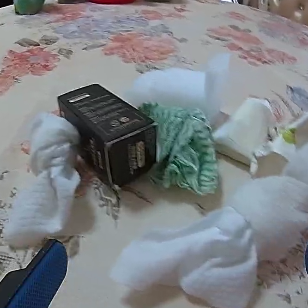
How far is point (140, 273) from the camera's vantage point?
135mm

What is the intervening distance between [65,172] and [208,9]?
2.243ft

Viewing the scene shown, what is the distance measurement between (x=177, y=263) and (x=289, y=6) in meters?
1.365

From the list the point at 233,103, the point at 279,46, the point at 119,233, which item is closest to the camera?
the point at 119,233

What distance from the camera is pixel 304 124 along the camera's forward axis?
0.179 metres

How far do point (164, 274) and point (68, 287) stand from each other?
0.175 feet

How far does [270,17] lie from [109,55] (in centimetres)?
60.8

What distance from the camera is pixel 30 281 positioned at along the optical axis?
0.273 feet

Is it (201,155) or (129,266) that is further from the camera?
(201,155)

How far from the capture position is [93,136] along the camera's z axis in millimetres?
178

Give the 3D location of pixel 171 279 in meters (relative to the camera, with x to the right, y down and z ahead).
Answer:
(0.008, 0.065, 0.139)

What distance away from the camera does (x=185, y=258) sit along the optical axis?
13.8 cm

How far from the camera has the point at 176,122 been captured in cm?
20.5

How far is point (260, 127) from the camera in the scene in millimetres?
230

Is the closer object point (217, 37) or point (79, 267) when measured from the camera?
point (79, 267)

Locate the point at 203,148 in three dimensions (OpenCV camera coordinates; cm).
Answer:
(3.5, -0.4, 20.0)

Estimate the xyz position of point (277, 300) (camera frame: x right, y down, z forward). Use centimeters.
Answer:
(6.8, 8.4, 13.5)

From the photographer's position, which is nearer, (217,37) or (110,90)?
(110,90)

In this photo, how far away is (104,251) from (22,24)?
53.9 centimetres

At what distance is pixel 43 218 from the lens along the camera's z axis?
0.159m

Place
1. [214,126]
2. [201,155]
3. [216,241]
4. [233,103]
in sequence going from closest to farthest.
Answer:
[216,241], [201,155], [214,126], [233,103]

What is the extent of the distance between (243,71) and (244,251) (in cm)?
30.3

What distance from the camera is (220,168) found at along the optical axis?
0.717ft
